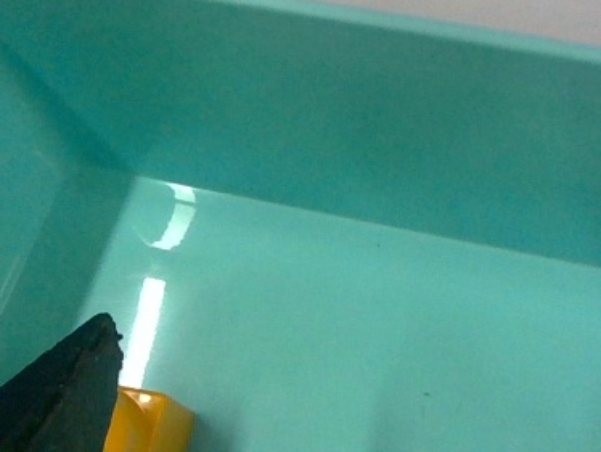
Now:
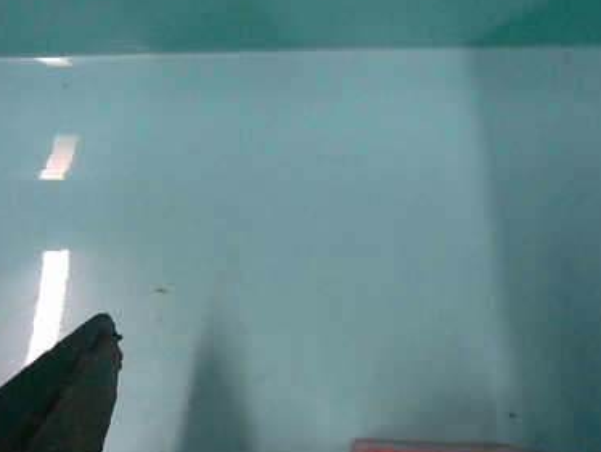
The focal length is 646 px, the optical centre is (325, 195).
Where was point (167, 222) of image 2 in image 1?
[438, 351]
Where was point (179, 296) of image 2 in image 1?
[439, 401]
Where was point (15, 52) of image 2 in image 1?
[358, 219]
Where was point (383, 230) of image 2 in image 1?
[576, 391]
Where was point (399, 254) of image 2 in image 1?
[585, 410]
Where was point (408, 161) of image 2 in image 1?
[599, 348]
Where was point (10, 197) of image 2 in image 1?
[343, 311]
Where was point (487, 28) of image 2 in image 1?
out of view
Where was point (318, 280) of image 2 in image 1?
[530, 413]
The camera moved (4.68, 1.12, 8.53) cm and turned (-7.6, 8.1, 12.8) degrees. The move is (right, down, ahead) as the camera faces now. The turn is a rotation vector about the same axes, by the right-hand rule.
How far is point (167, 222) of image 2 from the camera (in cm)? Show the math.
Match in image 1: (438, 351)
Lens distortion: small
Corrected for the turn = (438, 351) rotated by (7.6, -8.1, -12.8) degrees = (366, 244)
Disparity in x = 366 − 167 = 199 px
Pixels from centre = 366 − 325 = 41 px
Depth = (focal length × move right − pixels from centre × move ahead) ÷ disparity = (646 × 4.68 − 41 × 8.53) ÷ 199 = (3023.28 − 349.73) ÷ 199 = 2673.55 ÷ 199 = 13.4 cm
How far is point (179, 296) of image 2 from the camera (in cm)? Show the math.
Match in image 1: (439, 401)
Lens distortion: small
Corrected for the turn = (439, 401) rotated by (7.6, -8.1, -12.8) degrees = (376, 289)
Disparity in x = 376 − 179 = 197 px
Pixels from centre = 376 − 325 = 51 px
Depth = (focal length × move right − pixels from centre × move ahead) ÷ disparity = (646 × 4.68 − 51 × 8.53) ÷ 197 = (3023.28 − 435.03) ÷ 197 = 2588.25 ÷ 197 = 13.1 cm
